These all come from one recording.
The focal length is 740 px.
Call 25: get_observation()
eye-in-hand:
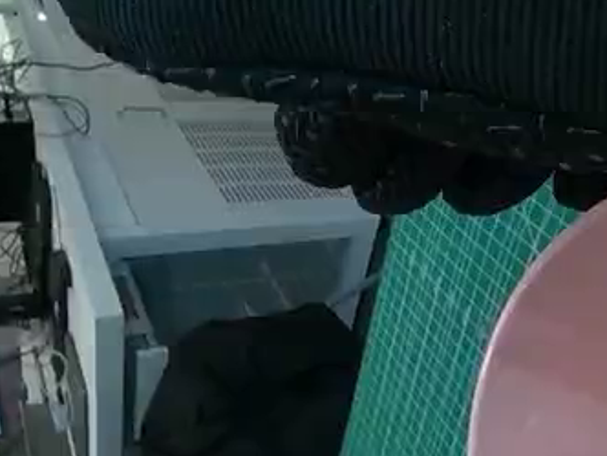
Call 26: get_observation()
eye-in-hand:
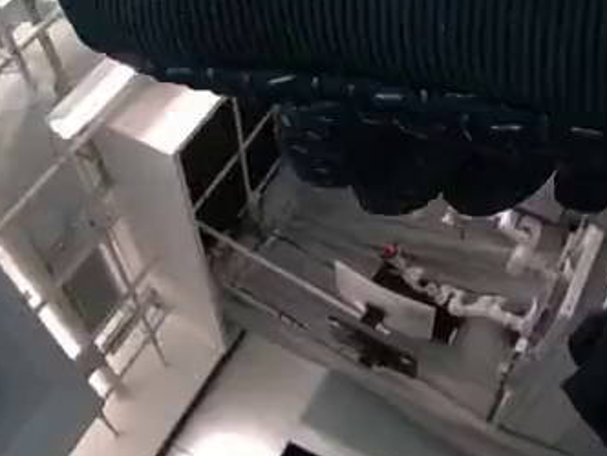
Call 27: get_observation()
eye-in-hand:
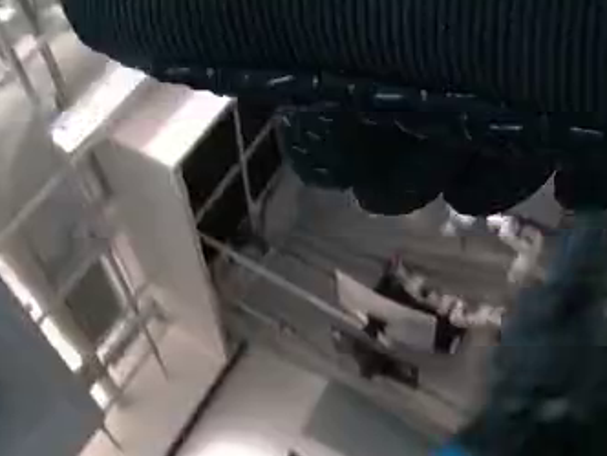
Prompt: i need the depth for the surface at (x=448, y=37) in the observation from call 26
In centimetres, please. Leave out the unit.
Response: 7.1

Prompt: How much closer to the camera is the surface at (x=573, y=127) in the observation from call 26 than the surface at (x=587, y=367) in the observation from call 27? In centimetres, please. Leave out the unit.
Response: 14.2

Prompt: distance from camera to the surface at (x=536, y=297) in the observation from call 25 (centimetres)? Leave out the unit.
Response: 13.6

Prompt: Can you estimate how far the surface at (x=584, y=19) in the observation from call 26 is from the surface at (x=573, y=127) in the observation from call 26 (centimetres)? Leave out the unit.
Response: 1.0

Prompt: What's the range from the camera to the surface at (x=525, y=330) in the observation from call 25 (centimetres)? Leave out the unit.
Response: 14.1

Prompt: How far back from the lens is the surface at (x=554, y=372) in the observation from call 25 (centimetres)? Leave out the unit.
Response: 14.5

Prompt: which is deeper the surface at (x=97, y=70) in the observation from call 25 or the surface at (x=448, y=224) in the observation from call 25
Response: surface at (x=97, y=70) in the observation from call 25

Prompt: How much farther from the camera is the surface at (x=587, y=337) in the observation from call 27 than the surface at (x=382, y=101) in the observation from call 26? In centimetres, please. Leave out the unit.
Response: 13.2

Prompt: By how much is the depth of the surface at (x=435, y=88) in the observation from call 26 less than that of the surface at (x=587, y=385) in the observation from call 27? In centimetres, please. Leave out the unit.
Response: 13.7

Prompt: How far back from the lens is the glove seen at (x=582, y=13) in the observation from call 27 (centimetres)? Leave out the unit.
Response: 6.0

